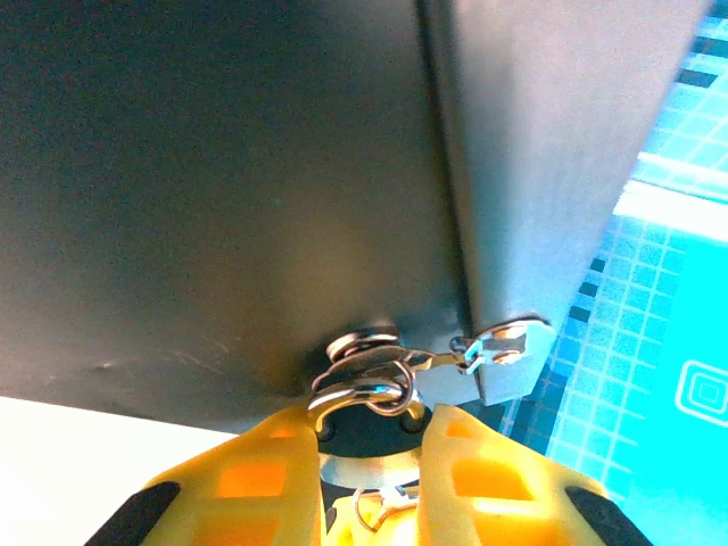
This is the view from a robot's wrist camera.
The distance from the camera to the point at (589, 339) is 26 inches.
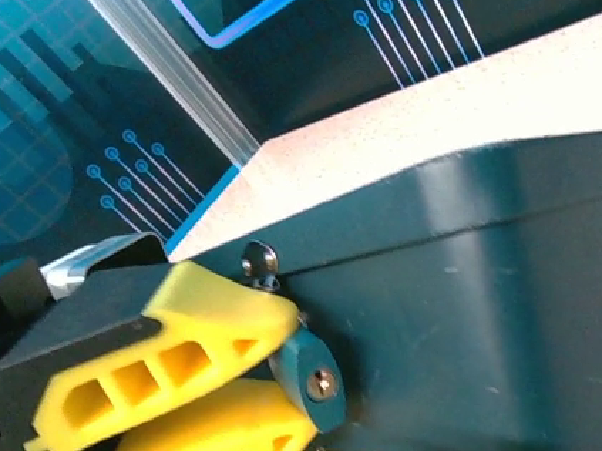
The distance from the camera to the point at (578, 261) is 4 inches.
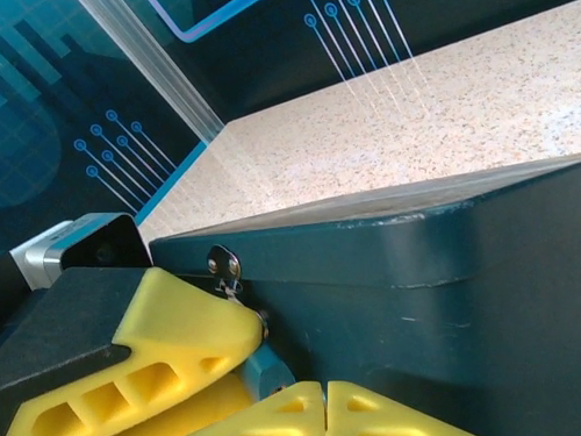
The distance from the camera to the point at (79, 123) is 29 inches.
